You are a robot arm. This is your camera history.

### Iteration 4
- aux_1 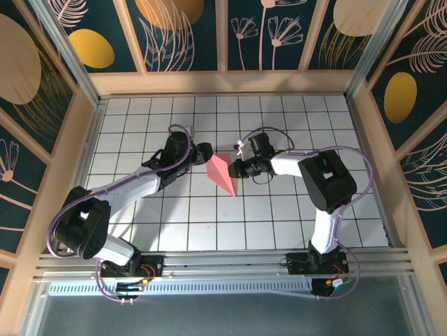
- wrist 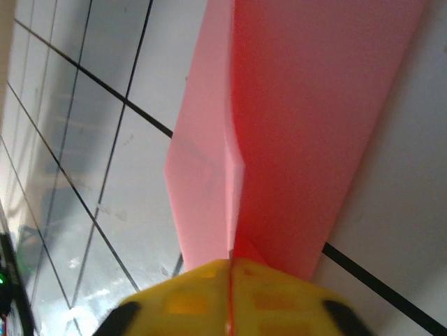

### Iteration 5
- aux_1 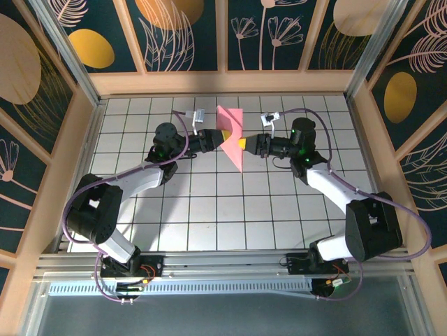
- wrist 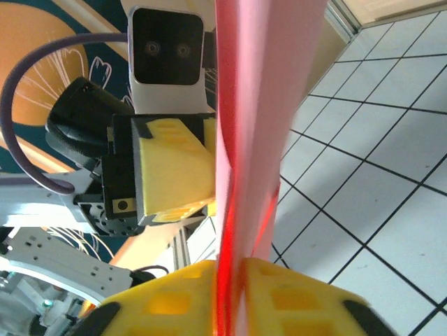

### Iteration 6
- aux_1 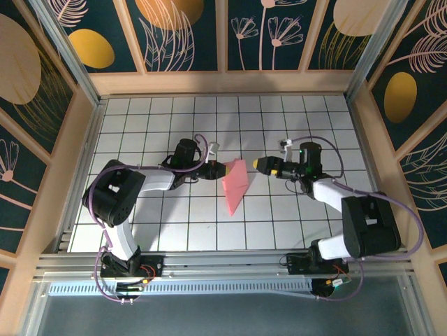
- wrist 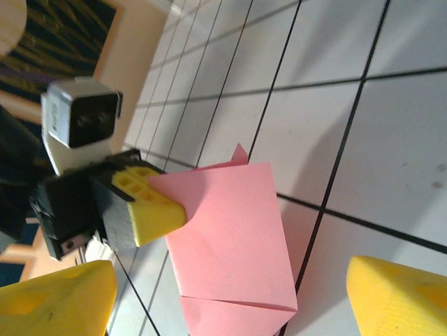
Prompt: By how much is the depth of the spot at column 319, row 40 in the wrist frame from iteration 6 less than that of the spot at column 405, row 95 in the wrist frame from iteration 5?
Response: 18.5 cm

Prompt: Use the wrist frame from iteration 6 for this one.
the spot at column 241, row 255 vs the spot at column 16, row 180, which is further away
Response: The spot at column 16, row 180

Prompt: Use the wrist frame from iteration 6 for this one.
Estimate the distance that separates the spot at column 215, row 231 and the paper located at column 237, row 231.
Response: 1.7 cm

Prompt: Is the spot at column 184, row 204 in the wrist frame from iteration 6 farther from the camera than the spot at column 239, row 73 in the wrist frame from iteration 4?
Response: Yes

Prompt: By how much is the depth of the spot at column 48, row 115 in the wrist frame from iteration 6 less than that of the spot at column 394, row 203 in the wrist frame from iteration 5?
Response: 15.0 cm

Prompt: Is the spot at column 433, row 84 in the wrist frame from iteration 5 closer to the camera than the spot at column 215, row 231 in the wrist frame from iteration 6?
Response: No

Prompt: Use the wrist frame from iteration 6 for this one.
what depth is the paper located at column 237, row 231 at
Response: 17.7 cm

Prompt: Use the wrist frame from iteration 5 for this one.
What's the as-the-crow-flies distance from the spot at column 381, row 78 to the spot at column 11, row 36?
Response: 76.3 cm

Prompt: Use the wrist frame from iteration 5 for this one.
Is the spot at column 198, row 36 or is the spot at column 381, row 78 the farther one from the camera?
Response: The spot at column 381, row 78

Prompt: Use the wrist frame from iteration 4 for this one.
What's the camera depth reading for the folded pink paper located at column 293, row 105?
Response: 10.2 cm

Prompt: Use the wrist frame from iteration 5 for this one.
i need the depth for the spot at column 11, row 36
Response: 59.1 cm

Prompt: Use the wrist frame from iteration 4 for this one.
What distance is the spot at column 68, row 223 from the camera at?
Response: 26.0 cm

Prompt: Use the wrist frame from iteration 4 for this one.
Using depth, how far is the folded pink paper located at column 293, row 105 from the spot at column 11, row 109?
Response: 49.9 cm

